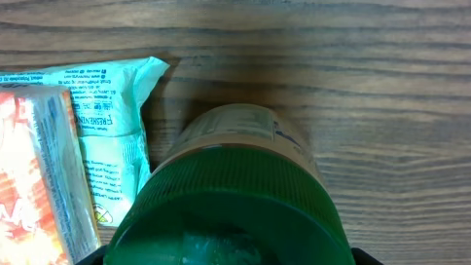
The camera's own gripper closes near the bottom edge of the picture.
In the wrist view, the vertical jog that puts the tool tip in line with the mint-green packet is 41 millimeters up.
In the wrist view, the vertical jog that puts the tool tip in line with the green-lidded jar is 17 millimeters up.
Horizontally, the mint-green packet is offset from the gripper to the left.
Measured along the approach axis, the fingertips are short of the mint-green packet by 50 millimeters.
